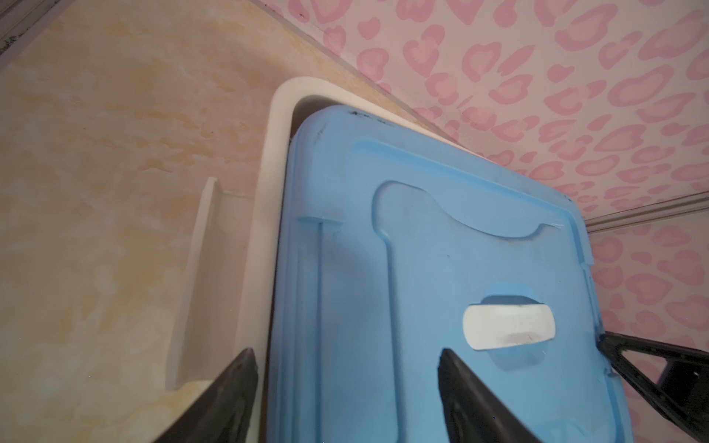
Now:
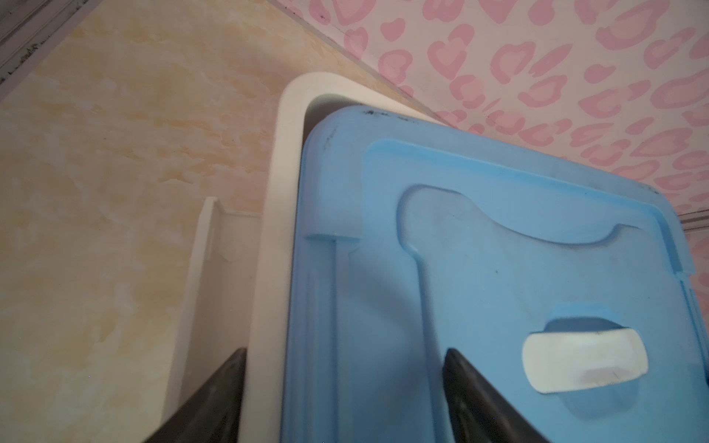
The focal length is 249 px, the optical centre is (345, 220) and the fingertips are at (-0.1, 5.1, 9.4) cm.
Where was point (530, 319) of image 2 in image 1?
[471, 294]
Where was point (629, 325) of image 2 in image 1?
[544, 301]
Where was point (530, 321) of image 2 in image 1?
[471, 296]
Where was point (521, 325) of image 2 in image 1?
[464, 298]
